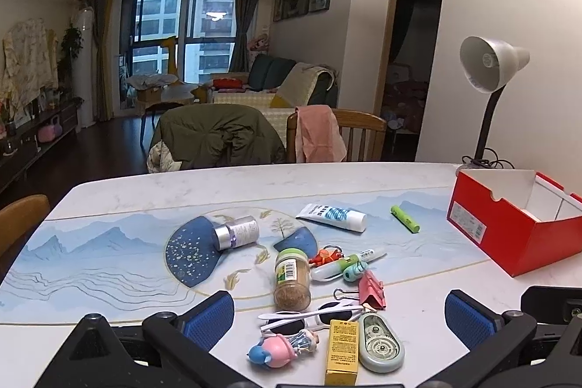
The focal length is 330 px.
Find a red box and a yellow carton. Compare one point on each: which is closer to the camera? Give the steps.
Red box: pixel (522, 218), depth: about 48.4 cm
Yellow carton: pixel (342, 357), depth: about 31.1 cm
Depths: 31.1 < 48.4
Answer: yellow carton
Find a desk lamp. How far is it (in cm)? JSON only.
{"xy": [490, 62], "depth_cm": 66.9}
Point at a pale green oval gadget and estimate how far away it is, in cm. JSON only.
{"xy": [381, 351], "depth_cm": 34.3}
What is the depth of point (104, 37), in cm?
332.1
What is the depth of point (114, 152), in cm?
285.0
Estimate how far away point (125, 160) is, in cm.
266.4
